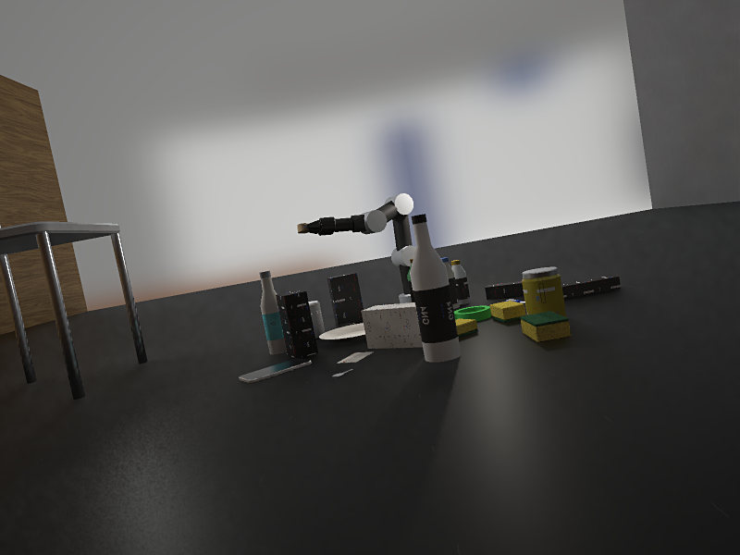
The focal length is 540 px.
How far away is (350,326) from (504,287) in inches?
20.59

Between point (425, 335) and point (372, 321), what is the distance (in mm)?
246

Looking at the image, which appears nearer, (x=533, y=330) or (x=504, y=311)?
(x=533, y=330)

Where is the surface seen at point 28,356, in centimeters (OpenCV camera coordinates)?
(-112.5, 26.0, 177.5)

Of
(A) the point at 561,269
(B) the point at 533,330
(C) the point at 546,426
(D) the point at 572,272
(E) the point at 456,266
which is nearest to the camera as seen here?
(C) the point at 546,426

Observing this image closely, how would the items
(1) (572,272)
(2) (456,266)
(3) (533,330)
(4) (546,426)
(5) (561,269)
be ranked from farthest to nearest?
(5) (561,269)
(1) (572,272)
(2) (456,266)
(3) (533,330)
(4) (546,426)

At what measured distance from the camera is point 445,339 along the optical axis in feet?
3.583

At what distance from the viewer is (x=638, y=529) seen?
17.58 inches

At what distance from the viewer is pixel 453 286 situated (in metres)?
1.714

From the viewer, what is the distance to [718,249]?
1964 millimetres

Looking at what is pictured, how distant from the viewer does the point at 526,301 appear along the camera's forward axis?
50.62 inches

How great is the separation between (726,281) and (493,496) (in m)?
1.159

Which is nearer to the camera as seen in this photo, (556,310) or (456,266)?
(556,310)

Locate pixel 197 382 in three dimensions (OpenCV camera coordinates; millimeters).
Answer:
(-423, 257, 1321)

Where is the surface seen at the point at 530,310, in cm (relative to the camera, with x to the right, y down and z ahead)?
(38.0, 7.8, 127.8)

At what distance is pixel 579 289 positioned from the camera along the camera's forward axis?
153.7 centimetres

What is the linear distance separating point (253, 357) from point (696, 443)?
1157mm

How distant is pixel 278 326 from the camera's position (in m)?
1.496

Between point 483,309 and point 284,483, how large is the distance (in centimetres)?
92.6

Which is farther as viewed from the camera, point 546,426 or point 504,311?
point 504,311

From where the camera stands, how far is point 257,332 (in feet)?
6.519

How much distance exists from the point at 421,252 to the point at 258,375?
0.477 metres

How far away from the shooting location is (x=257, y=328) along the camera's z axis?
2087 millimetres
